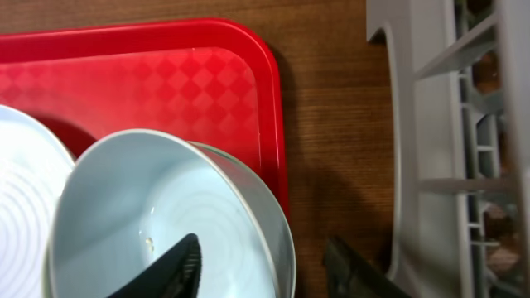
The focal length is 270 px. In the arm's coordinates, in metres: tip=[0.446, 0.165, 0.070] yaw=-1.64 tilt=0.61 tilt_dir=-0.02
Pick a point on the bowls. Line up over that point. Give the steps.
Bowls: at (142, 206)
Where the gripper would land: (262, 242)
Gap right in the picture ≈ -0.076 m
Gap up in the picture ≈ 0.011 m
Picture right, in the arm's axes = (cos(yaw), sin(yaw)) = (cos(-1.64), sin(-1.64)) = (-0.069, -0.998)
Picture up, in the arm's axes = (-sin(yaw), cos(yaw)) = (0.998, -0.069)
Move = gap right × picture right + gap up × picture up = -0.076 × (-0.069, -0.998) + 0.011 × (0.998, -0.069) = (0.016, 0.075) m
New position = tip + move = (0.446, 0.165) + (0.016, 0.075) = (0.462, 0.240) m
Length of the move = √(0.016² + 0.075²) = 0.077 m
Lined up already (within 0.02 m)? 0.077 ≥ 0.02, so no
